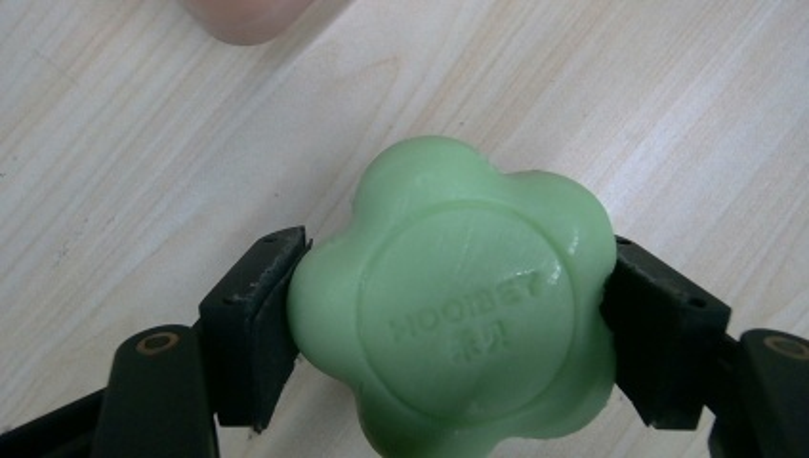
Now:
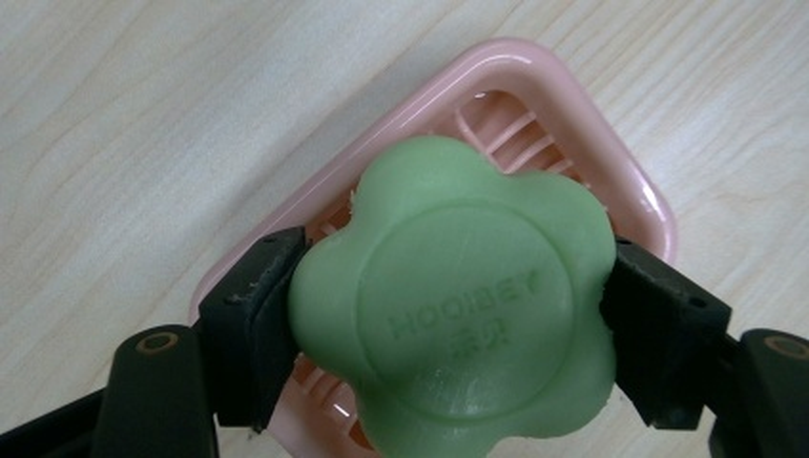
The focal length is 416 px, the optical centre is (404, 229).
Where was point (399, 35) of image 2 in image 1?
out of view
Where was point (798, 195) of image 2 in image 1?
out of view
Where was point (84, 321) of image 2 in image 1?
out of view
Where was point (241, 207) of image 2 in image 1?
out of view
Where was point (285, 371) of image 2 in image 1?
on the gripper
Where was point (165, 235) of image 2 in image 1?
out of view
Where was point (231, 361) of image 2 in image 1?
on the gripper
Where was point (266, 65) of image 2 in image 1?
out of view
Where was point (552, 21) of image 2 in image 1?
out of view
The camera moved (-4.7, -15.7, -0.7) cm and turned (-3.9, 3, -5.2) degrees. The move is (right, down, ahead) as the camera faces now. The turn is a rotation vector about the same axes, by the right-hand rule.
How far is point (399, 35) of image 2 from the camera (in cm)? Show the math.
In image 1: out of view, so can't triangulate
Depth ≈ 13.2 cm
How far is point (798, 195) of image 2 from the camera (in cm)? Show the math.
In image 1: out of view, so can't triangulate
Depth ≈ 14.9 cm
